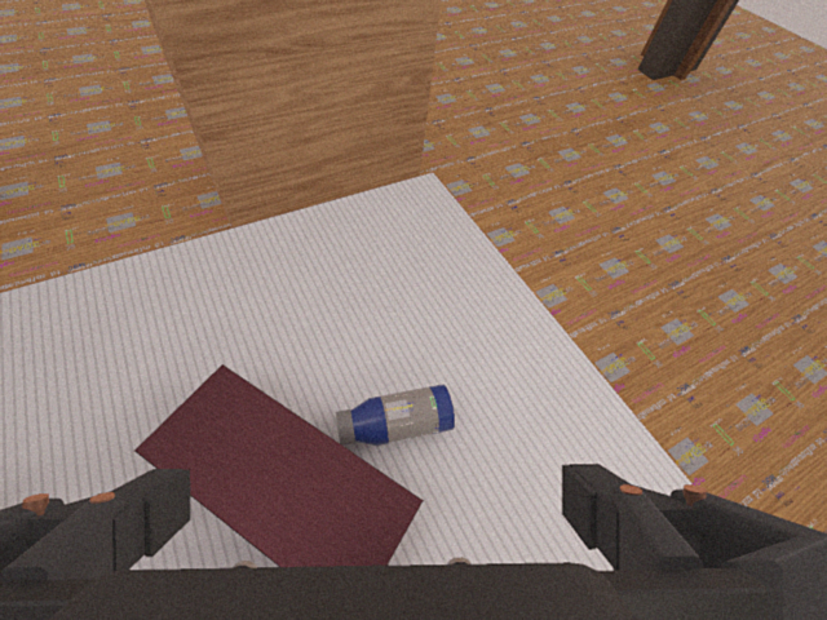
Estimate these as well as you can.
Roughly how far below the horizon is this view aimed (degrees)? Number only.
55
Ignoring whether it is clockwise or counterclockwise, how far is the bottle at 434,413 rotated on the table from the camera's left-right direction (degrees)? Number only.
14
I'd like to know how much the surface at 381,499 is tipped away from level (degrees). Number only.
0
